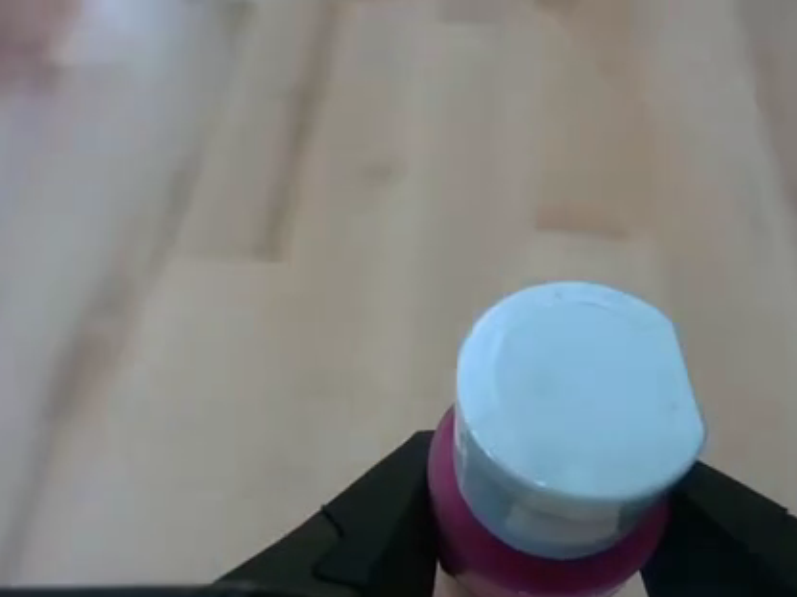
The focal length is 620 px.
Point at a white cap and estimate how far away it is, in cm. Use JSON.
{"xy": [580, 432], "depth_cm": 6.0}
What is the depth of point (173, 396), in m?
0.195
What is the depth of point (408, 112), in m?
0.254
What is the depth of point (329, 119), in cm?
25.3
